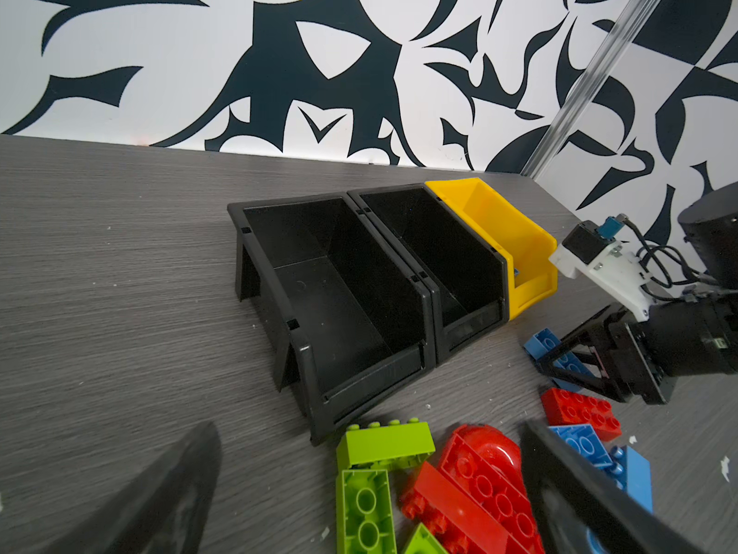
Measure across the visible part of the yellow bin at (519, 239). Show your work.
Actual span ≈ 18.8 cm
Edge pixels: (470, 178), (544, 298)
Span in pixels = √((544 − 470)² + (298 − 178)²) = 141 px
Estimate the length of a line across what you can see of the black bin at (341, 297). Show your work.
Actual span ≈ 18.6 cm
Edge pixels: (263, 201), (388, 394)
Span in pixels = √((388 − 263)² + (394 − 201)²) = 230 px
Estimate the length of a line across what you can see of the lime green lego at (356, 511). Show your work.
Actual span ≈ 3.5 cm
Edge pixels: (337, 512), (391, 511)
Span in pixels = √((391 − 337)² + (512 − 511)²) = 54 px
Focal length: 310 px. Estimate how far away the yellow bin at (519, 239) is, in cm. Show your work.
Distance from the camera = focal length × actual span / span in pixels = 310 × 18.8 / 141 = 41.3 cm
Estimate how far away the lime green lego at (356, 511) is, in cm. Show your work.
Distance from the camera = focal length × actual span / span in pixels = 310 × 3.5 / 54 = 20.1 cm
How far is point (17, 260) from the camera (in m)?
0.259
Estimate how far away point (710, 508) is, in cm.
28.9
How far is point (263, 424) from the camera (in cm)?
22.8
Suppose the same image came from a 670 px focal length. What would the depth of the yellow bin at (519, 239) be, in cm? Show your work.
Distance from the camera = focal length × actual span / span in pixels = 670 × 18.8 / 141 = 89.3 cm
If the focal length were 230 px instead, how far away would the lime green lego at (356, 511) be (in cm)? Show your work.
Distance from the camera = focal length × actual span / span in pixels = 230 × 3.5 / 54 = 14.9 cm
